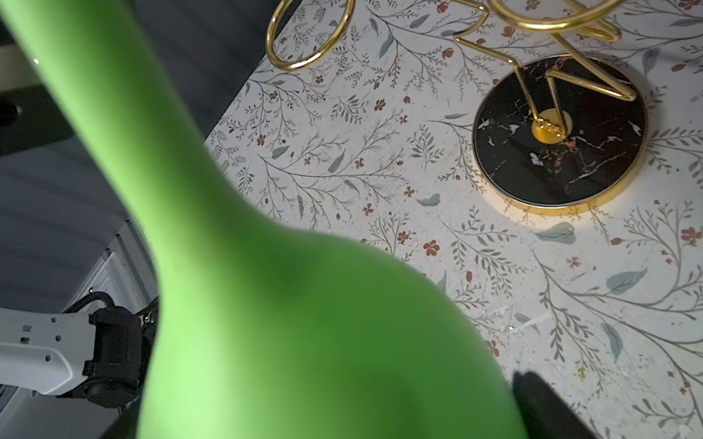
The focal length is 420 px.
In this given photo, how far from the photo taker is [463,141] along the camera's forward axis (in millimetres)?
465

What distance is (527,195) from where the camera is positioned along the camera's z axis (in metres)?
0.394

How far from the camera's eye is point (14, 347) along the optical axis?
0.409 meters

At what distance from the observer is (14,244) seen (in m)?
0.675

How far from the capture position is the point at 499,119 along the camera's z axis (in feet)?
1.400

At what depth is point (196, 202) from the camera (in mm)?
45

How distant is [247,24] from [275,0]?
67 mm

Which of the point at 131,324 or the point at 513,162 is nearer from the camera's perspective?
the point at 513,162

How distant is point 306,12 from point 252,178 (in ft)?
0.948

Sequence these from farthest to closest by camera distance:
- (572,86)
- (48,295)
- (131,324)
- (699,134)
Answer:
(48,295) → (131,324) → (572,86) → (699,134)

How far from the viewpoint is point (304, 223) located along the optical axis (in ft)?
1.812

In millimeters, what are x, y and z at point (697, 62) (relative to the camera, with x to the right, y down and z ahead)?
(311, -133, 364)

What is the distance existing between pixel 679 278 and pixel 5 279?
888 millimetres

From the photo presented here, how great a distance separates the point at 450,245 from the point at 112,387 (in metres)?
0.384

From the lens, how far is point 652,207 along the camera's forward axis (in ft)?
1.167

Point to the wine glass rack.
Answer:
(560, 134)

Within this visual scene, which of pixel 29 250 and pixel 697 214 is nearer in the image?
pixel 697 214

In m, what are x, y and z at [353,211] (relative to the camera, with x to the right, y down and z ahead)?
(0.001, -0.012, 0.517)
